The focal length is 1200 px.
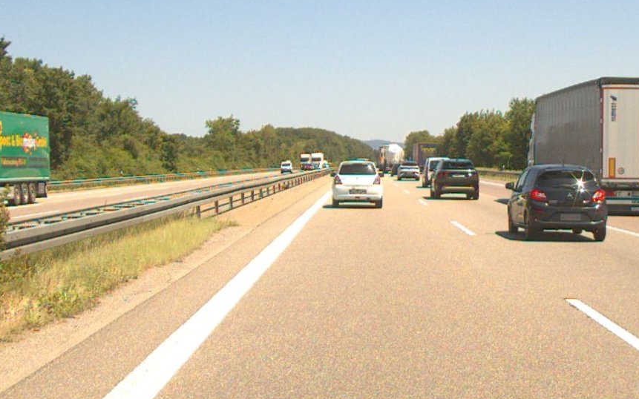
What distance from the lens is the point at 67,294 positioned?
1279cm

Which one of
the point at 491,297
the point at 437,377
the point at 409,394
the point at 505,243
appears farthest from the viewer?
the point at 505,243

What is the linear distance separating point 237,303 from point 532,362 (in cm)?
453

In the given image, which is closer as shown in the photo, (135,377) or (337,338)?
(135,377)

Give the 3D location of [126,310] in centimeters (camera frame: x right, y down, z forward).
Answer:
(-201, 110, 1268)

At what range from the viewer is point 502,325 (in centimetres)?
1127

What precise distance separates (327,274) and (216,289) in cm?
240

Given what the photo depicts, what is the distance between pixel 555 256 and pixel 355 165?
1946cm

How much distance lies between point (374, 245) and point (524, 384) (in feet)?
44.5

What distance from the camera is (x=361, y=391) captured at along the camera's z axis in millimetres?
8141

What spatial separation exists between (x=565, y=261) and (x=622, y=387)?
10.7 m

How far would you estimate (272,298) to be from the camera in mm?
13654

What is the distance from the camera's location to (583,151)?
3859 cm

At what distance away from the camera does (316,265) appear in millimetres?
17817

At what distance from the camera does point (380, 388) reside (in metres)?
8.27

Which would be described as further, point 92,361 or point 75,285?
point 75,285

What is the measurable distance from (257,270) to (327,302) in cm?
377

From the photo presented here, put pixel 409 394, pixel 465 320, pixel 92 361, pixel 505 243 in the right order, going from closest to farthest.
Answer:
pixel 409 394
pixel 92 361
pixel 465 320
pixel 505 243

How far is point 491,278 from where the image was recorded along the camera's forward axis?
1587 cm

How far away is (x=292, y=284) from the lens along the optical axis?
15006 mm

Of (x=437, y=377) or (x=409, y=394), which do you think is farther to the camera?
(x=437, y=377)

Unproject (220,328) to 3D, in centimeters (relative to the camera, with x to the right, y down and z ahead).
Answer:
(-91, 113, 1117)

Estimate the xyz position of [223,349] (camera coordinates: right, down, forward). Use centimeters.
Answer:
(-78, 117, 991)
